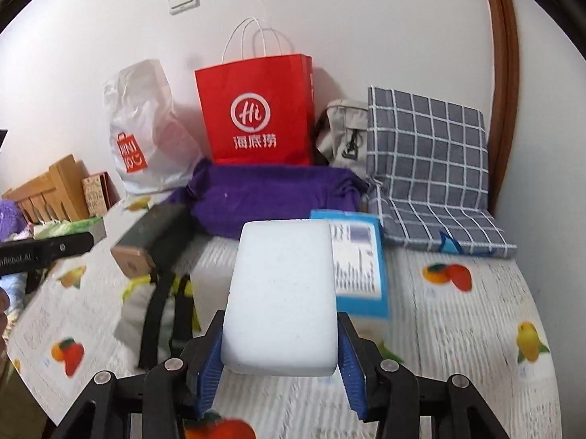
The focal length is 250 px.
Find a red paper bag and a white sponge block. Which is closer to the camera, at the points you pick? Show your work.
Red paper bag: at (257, 106), depth ≈ 43.4 cm
White sponge block: at (280, 326), depth ≈ 10.0 cm
Comparison: 10.0 < 43.4
Closer to the camera: white sponge block
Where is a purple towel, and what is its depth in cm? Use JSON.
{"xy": [224, 197], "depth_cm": 48.7}
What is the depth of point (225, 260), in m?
0.354
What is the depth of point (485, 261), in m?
0.303
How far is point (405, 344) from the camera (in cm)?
23.0
